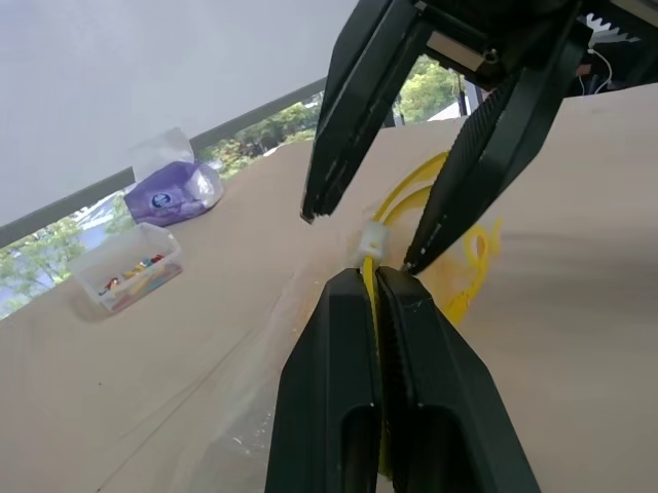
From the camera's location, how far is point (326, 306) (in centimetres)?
7.5

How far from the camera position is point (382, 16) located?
0.106m

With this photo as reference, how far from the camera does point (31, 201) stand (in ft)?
2.178

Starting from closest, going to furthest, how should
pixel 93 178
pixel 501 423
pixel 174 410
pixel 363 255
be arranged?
pixel 501 423 < pixel 363 255 < pixel 174 410 < pixel 93 178

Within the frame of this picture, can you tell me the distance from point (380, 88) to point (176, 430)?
0.796ft

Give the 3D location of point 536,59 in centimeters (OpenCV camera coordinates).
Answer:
(5.4, -4.9, 10.5)

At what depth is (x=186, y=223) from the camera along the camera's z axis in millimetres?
648

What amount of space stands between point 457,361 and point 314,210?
0.187 feet

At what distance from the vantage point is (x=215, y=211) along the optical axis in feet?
2.145

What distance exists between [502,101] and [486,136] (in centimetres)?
1.3

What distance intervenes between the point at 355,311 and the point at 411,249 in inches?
1.47

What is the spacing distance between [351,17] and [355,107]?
0.037m

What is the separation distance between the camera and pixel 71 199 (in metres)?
0.714

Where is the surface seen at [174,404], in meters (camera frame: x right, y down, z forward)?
(-0.106, 0.107, 0.275)

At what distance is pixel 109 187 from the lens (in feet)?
2.470

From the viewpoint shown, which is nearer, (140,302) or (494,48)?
(494,48)

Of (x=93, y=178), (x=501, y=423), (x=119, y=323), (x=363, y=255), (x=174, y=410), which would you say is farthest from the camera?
(x=93, y=178)

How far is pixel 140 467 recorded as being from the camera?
0.235 metres

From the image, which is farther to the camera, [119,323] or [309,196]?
[119,323]

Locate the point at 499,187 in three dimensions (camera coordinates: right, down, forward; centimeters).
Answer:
(4.0, -1.4, 9.6)

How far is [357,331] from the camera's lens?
0.069 meters

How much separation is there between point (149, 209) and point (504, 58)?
64.8cm

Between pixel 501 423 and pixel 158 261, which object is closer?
pixel 501 423
